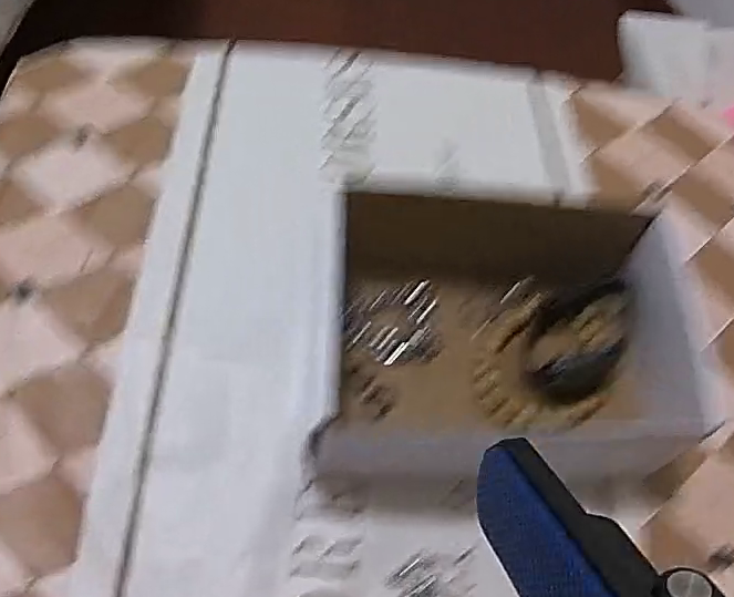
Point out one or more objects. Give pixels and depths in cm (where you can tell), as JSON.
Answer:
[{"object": "small silver chain", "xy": [438, 592]}, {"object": "open white cardboard box", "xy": [682, 314], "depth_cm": 30.3}, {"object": "white printed sheet", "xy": [228, 492], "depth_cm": 29.6}]

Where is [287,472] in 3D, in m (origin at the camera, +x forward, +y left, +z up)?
(0.305, 0.034, -0.080)

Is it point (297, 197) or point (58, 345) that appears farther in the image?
point (297, 197)

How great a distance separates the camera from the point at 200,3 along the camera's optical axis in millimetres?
1172

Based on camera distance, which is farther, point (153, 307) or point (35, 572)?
point (153, 307)

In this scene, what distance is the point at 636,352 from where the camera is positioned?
34.5cm

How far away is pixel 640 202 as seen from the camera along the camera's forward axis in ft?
1.398

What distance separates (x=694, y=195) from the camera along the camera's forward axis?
0.437 m

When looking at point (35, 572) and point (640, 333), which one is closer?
point (35, 572)

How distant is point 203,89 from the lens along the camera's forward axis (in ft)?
1.399

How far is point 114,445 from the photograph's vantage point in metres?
0.296

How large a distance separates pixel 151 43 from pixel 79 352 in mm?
943

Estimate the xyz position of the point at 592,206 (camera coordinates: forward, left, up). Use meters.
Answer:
(0.326, -0.115, 0.043)

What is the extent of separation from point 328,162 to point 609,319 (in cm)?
18.9

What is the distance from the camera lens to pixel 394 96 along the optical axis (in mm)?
444

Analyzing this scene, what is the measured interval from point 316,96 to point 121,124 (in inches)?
5.09

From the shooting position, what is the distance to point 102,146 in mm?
389

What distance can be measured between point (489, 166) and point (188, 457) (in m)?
0.253
